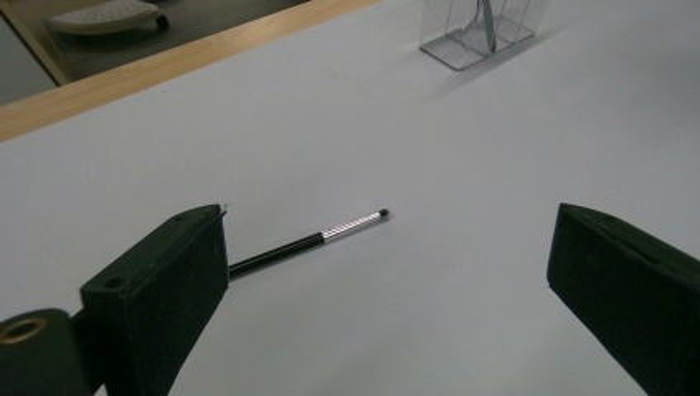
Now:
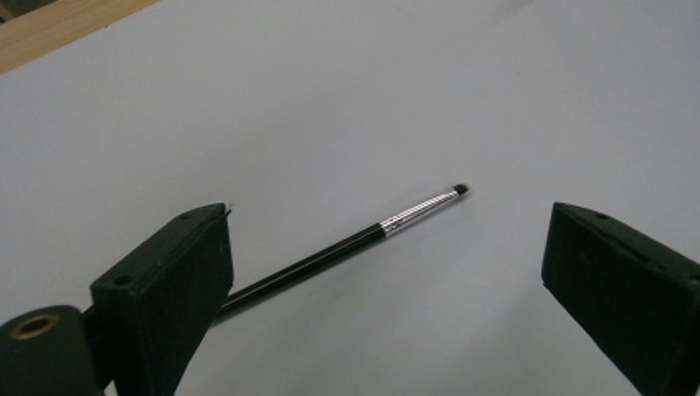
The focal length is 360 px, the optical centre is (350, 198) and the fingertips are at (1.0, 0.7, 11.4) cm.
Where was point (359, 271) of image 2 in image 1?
[301, 266]
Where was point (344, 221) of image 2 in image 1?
[296, 230]
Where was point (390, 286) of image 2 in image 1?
[323, 277]
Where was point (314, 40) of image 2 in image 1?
[295, 106]
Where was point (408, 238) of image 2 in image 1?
[341, 245]
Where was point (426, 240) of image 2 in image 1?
[354, 246]
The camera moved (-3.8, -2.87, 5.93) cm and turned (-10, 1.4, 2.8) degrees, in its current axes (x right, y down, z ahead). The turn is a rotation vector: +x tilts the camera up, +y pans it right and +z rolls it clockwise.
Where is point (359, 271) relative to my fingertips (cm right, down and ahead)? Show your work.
Same point in image 1: (301, 266)
Lens distortion: small
With the camera's turn undone = (301, 266) rotated by (10, -1.4, -2.8) degrees = (295, 205)
Disparity in y = 205 - 271 = -66 px
Pixels from centre = 205 - 198 = 7 px
Depth = (focal length × move down - pixels from centre × move ahead) / disparity = (360 × (-2.87) - 7 × 5.93) / (-66) = (-1033.2 - 41.51) / (-66) = -1074.71 / (-66) = 16.3 cm
Right of the camera = (x - centre x) × depth / focal length = (359 - 350) × 16.3 / 360 = 0.4 cm
Down from the camera = (y - centre y) × depth / focal length = (271 - 198) × 16.3 / 360 = 3.3 cm
Offset = (right, down, depth) - fingertips = (0.4, 3.3, 16.3) - (1.0, 0.7, 11.4) = (-0.6, 2.6, 4.9) cm
Between the fingers? no
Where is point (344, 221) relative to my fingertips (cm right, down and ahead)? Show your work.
Same point in image 1: (296, 230)
Lens distortion: small
With the camera's turn undone = (296, 230) rotated by (10, -1.4, -2.8) degrees = (287, 170)
Disparity in x = 287 - 344 = -57 px
Pixels from centre = 287 - 350 = -63 px
Depth = (focal length × move right - pixels from centre × move ahead) / disparity = (360 × (-3.8) - (-63) × 5.93) / (-57) = (-1368 - (-373.59)) / (-57) = -994.41 / (-57) = 17.4 cm
Right of the camera = (x - centre x) × depth / focal length = (344 - 350) × 17.4 / 360 = -0.3 cm
Down from the camera = (y - centre y) × depth / focal length = (221 - 198) × 17.4 / 360 = 1.1 cm
Offset = (right, down, depth) - fingertips = (-0.3, 1.1, 17.4) - (1.0, 0.7, 11.4) = (-1.3, 0.4, 6.0) cm
Between the fingers? no
